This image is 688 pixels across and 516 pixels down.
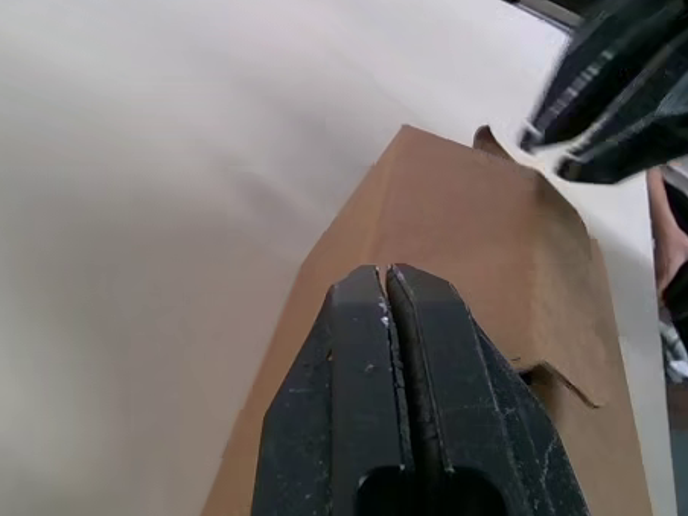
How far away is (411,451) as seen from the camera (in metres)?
0.063

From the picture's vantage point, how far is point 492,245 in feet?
0.398

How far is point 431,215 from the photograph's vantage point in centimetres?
12.6

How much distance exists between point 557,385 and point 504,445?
5.0cm

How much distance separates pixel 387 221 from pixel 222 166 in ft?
0.297

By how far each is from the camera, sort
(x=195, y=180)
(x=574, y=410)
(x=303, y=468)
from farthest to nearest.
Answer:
(x=195, y=180), (x=574, y=410), (x=303, y=468)

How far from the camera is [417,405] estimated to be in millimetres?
65

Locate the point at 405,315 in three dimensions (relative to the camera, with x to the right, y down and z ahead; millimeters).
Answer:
(8, 7, 77)

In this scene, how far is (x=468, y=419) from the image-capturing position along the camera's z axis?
0.062 m

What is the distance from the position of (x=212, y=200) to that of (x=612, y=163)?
0.373 ft

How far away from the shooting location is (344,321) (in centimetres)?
7.5

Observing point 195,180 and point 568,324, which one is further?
point 195,180

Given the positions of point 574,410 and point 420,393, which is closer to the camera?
point 420,393

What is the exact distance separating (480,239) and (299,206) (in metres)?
0.093

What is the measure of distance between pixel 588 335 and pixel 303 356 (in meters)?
0.069

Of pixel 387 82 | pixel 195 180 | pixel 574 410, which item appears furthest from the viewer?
pixel 387 82

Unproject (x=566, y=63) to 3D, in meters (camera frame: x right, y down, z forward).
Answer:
(0.049, -0.043, 0.130)

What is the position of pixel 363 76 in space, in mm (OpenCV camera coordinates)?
(9, -89, 292)

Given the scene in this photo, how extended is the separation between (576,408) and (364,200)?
67 mm

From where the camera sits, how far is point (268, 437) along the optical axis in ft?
0.210

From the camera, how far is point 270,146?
216mm

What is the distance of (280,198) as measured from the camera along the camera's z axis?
201mm

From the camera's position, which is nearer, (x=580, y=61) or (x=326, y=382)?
(x=326, y=382)
